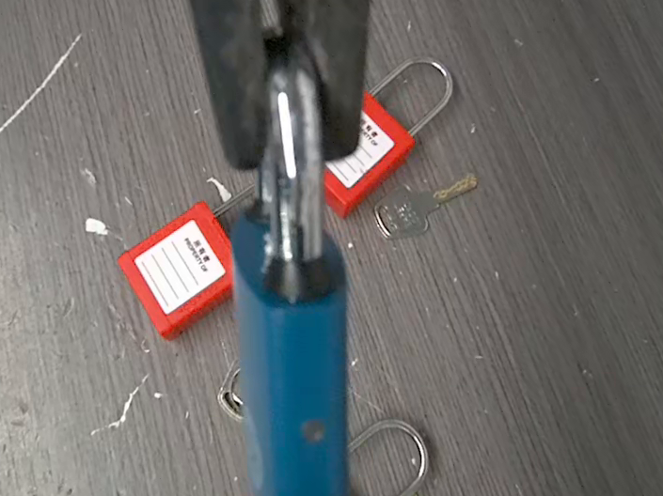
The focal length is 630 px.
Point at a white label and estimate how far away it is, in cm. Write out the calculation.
Position in the image: (176, 263)
Edges: (148, 288), (210, 246)
Apparent span = sqrt((210 - 148)^2 + (288 - 246)^2) = 75 px
True span ≈ 3.1 cm
Depth = focal length * true span / apparent span = 630 * 3.1 / 75 = 26.0 cm
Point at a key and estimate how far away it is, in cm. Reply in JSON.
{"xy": [402, 216], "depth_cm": 29.9}
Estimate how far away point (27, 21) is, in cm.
33.1
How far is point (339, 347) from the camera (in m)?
0.075
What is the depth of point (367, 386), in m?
0.277
